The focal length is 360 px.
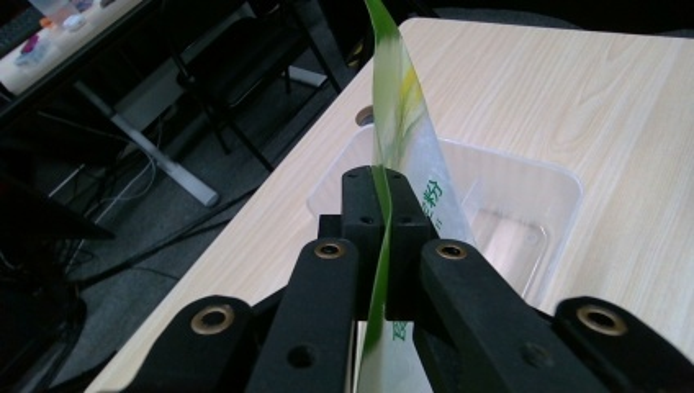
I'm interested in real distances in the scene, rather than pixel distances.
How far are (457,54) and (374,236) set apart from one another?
56.7cm

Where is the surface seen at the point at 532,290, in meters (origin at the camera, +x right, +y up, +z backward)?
(0.181, -0.091, -0.344)

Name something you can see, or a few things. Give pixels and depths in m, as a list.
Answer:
- container (498, 215): 0.400 m

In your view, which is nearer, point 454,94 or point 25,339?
point 454,94

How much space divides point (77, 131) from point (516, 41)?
6.315ft

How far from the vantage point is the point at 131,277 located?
143.8 cm

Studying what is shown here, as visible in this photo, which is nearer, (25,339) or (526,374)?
(526,374)

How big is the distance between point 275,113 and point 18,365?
1.39m

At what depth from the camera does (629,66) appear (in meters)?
0.45

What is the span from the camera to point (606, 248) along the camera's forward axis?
0.35 metres

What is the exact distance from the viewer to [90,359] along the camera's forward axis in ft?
4.21

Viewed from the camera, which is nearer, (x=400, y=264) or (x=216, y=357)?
(x=216, y=357)

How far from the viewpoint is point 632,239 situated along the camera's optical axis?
1.123 ft

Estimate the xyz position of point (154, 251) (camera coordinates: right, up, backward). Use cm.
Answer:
(-80.2, -22.7, -147.3)

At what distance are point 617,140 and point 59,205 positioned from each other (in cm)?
154.5

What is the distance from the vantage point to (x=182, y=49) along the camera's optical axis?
99.7 cm

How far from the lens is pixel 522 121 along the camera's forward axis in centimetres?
45.9

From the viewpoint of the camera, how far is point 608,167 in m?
0.39
